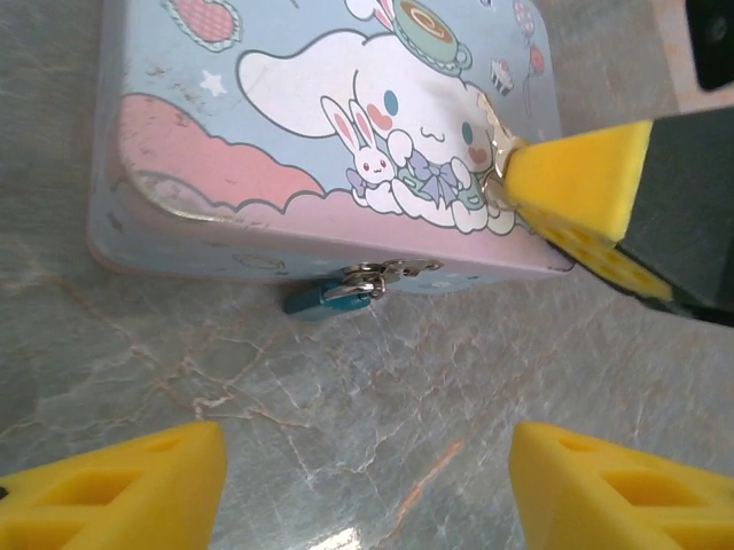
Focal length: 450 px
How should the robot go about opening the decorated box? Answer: Take the lock off the clasp first, then lift the lid gently without forcing it.
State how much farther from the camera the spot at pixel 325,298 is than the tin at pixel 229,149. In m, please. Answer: 0.063 meters
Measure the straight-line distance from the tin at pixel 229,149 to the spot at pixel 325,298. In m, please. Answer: 0.074 meters
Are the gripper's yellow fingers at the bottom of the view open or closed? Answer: They are open, with a wide gap between them.
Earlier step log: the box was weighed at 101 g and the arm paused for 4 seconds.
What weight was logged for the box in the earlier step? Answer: 101 g
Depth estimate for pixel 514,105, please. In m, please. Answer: 0.178 meters
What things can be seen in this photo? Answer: A pastel metal box with cartoon characters, a teal lock on its clasp, yellow gripper fingers, a yellow and black device over the box, and a grey marbled surface.
